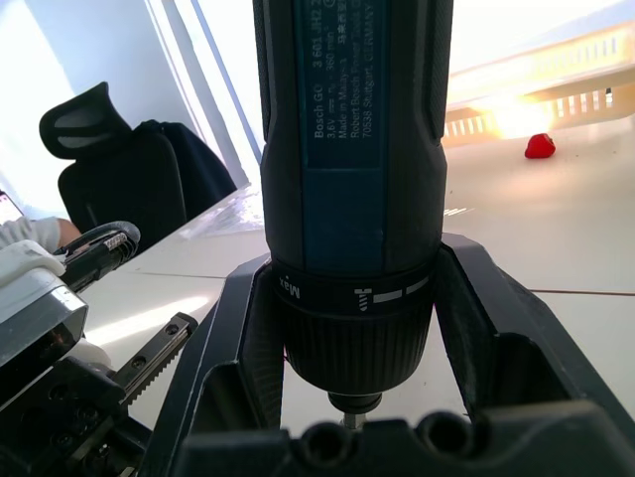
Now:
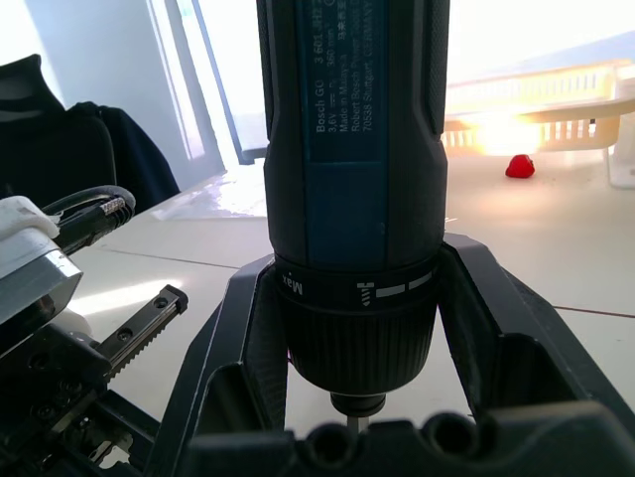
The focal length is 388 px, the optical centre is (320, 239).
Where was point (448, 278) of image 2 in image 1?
on the gripper
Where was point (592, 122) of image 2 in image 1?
[608, 92]
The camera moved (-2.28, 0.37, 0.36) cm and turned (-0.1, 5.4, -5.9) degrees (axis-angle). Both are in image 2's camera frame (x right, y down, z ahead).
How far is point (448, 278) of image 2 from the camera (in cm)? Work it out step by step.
In image 1: it moves with the camera, so can't triangulate
Estimated depth ≈ 7.8 cm
